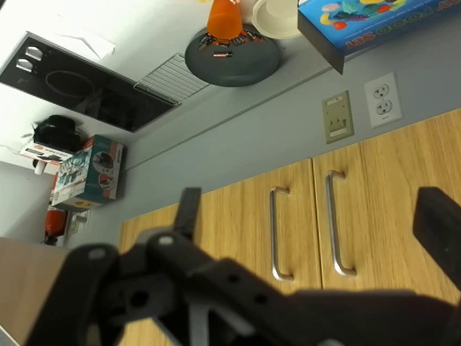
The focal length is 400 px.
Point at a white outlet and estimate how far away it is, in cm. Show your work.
Location: (381, 88)
Edges: (367, 103), (398, 97)
Size in pixels = √((398 − 367)² + (103 − 97)²) = 32 px
True size ≈ 6.5 cm
Depth = focal length × true size / size in pixels = 400 × 6.5 / 32 = 81.2 cm
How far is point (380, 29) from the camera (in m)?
0.760
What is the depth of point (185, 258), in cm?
10.7
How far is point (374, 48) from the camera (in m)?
0.900
